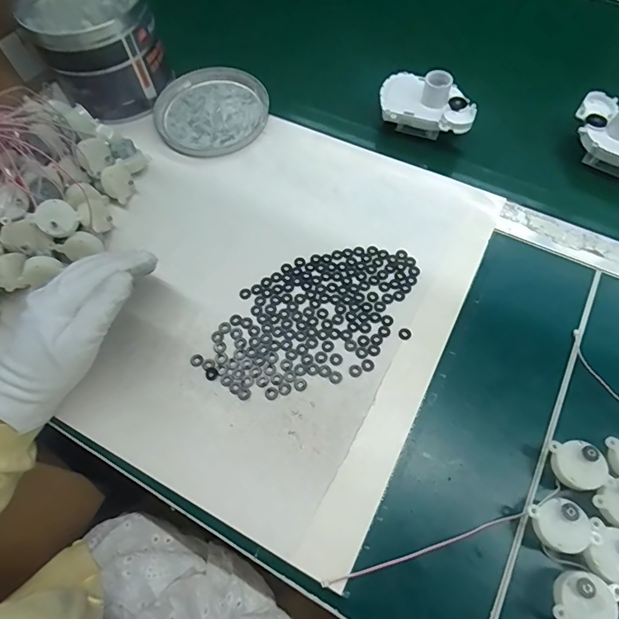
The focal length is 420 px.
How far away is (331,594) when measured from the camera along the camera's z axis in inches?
11.09

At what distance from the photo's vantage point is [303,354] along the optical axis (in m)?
0.357

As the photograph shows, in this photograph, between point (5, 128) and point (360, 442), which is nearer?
point (360, 442)

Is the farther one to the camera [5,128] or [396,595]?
[5,128]

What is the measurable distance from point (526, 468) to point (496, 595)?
0.089 metres

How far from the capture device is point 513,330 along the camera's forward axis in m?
0.358

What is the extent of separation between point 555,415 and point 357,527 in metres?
0.178

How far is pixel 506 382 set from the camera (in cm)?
34.0

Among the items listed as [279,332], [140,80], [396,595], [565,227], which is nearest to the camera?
[396,595]

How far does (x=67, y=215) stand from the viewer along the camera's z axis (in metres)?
0.371

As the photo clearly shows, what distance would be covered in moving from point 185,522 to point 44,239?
321mm

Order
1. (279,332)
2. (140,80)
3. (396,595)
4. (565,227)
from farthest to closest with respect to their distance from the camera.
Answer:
(140,80) → (565,227) → (279,332) → (396,595)

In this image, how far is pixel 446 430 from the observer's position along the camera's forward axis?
325 millimetres

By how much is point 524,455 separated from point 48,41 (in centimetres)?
56.5

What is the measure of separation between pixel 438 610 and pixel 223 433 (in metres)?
0.194

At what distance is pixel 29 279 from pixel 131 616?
0.988 feet

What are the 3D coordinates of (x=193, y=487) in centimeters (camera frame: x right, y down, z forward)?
(-8.7, 13.4, 31.0)

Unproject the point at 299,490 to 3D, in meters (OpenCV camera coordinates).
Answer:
(-0.007, 0.137, 0.311)

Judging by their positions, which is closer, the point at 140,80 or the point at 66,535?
the point at 66,535

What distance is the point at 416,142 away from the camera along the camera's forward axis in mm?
489

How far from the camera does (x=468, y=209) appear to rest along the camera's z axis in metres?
0.420

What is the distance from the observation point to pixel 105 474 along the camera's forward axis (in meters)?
0.469

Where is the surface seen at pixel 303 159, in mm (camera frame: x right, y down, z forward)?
(-7, -162, 451)
